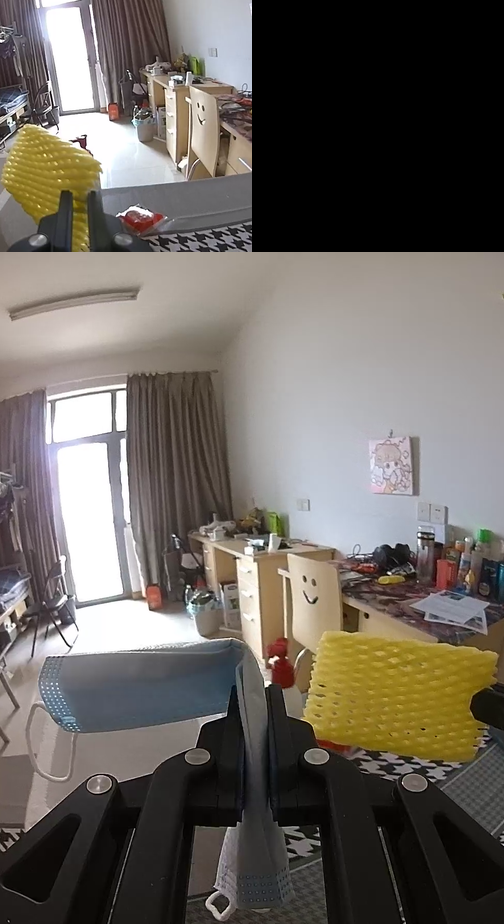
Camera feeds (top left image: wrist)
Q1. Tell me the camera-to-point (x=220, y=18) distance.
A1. 1.74m

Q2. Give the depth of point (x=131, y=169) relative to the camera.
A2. 2.09m

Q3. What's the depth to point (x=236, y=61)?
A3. 1.66m

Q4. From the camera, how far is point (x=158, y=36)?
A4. 3.53m

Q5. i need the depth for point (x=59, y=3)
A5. 3.38m

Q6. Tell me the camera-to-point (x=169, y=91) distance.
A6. 1.90m

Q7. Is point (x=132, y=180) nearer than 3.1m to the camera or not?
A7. yes

